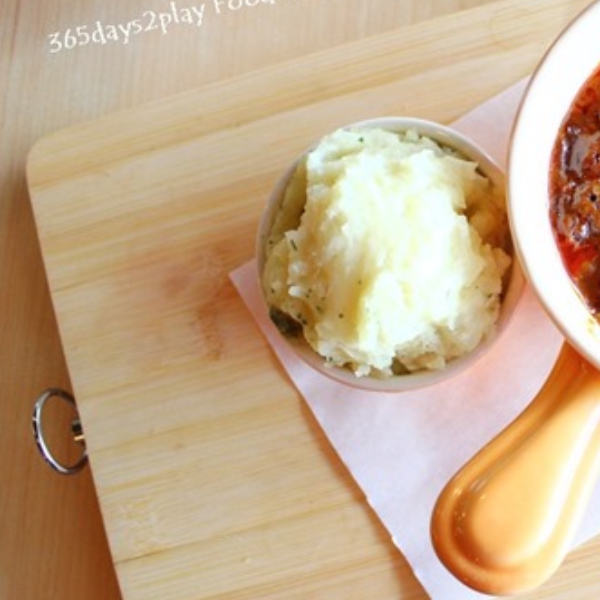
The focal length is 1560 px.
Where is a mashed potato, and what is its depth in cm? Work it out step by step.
Pixel: (388, 252)
Opposite edges: (323, 140), (450, 359)
Size in the image = √((450 − 323)² + (359 − 140)²) = 253 px
True size ≈ 7.5 cm
Depth = focal length × true size / size in the image = 1560 × 7.5 / 253 = 46.2 cm
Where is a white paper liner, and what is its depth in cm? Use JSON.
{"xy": [475, 414], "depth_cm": 49.8}
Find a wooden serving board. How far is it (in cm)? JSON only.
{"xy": [274, 475], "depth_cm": 50.7}
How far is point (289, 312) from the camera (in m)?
0.476
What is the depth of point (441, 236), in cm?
45.8
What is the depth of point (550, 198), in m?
0.438
